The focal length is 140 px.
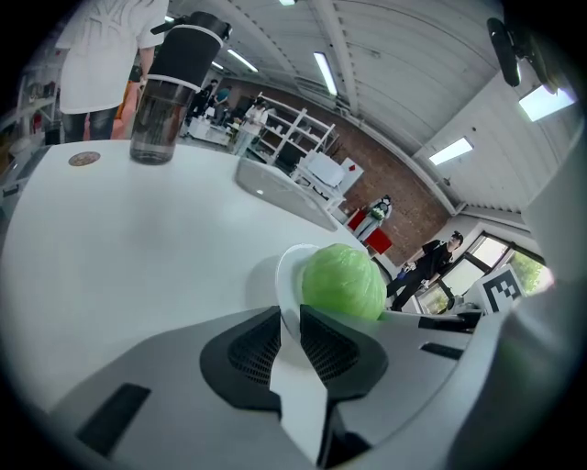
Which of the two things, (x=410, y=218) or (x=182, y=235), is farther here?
(x=410, y=218)

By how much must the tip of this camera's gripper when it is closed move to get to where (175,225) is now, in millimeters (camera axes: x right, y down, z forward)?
(-139, -64, 19)

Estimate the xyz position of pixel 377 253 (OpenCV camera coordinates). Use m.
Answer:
(2.383, 0.523, 3.527)

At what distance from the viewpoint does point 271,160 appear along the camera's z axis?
334.1 centimetres

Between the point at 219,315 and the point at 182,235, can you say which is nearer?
the point at 219,315

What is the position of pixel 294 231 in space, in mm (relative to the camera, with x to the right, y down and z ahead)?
(5, -7, 285)

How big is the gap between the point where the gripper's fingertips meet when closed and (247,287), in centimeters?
6.0

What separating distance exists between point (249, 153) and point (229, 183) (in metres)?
4.40

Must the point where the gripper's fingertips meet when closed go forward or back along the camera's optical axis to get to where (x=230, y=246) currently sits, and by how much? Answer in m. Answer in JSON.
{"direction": "forward", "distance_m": 0.050}

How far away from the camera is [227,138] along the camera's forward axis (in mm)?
2844

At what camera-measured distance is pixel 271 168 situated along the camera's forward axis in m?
0.60

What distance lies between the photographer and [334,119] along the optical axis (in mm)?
3158

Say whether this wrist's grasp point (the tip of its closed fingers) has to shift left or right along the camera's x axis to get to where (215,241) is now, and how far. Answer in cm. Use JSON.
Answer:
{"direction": "left", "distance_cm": 9.8}

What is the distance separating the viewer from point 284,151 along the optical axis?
3.34m

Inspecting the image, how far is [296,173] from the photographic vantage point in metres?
1.46

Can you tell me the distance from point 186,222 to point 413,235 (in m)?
4.41

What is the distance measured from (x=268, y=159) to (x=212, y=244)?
4.22 metres

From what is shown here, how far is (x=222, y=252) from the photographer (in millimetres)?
146

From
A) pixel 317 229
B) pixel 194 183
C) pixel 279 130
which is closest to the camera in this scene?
pixel 194 183

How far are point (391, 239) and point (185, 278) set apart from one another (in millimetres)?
4235

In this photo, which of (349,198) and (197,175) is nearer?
(197,175)

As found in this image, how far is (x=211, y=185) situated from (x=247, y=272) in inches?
6.92

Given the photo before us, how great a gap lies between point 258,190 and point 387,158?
4.08 meters

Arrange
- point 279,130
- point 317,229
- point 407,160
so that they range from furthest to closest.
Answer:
point 279,130 > point 407,160 > point 317,229

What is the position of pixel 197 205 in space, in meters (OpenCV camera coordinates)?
(-0.133, -0.042, 0.171)

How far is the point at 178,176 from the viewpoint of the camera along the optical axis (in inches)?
7.16

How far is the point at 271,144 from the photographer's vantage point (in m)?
3.76
